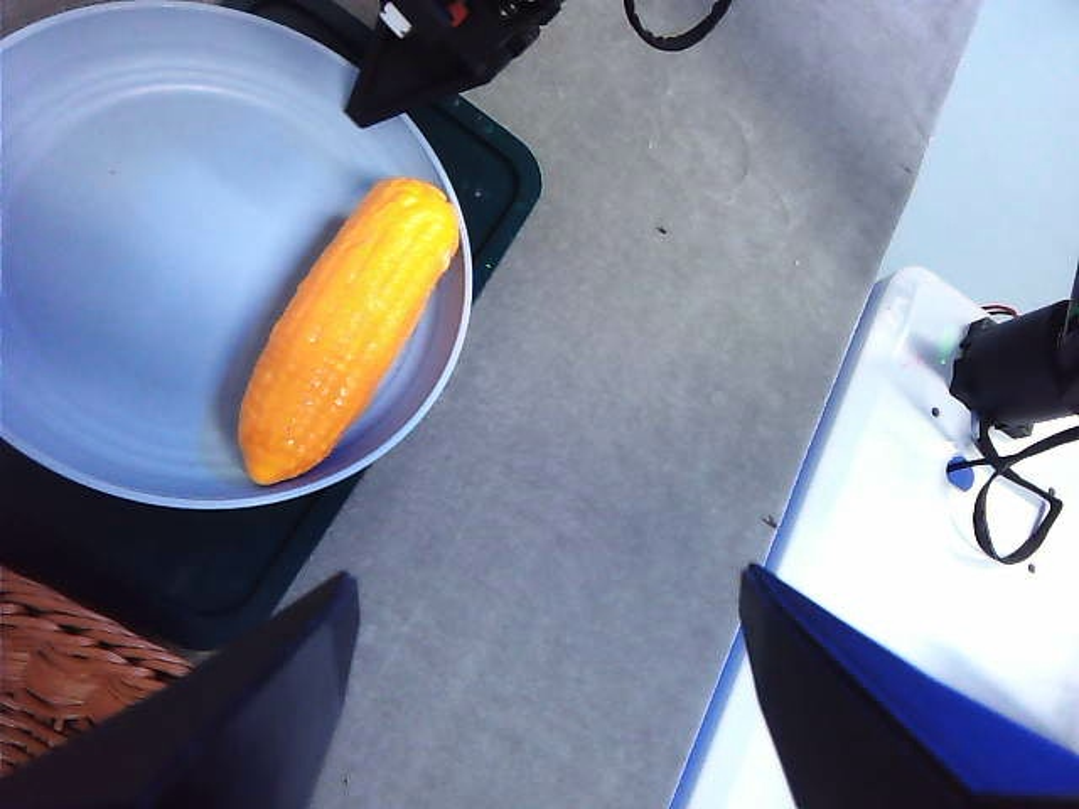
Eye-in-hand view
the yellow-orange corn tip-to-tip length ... 13.9 centimeters
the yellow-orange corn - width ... 4.5 centimeters
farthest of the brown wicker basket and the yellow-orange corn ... The yellow-orange corn
